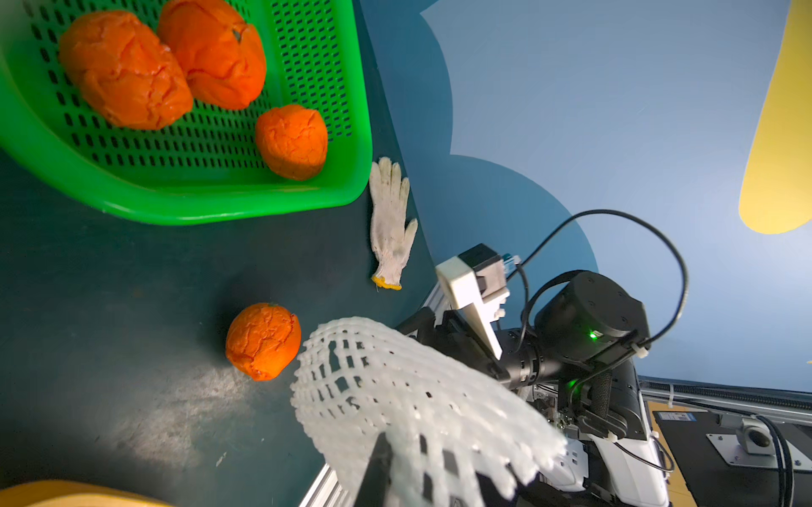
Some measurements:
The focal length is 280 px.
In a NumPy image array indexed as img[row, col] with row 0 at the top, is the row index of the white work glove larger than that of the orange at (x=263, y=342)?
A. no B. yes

A

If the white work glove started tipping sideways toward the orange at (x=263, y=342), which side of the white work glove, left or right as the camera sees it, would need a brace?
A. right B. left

B

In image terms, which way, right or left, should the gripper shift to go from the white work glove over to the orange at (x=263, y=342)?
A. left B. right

A

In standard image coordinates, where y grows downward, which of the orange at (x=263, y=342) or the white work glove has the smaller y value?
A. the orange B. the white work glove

B

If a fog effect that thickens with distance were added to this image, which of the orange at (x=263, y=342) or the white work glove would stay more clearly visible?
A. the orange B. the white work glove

A

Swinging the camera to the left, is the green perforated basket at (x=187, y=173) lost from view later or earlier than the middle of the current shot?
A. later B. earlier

A

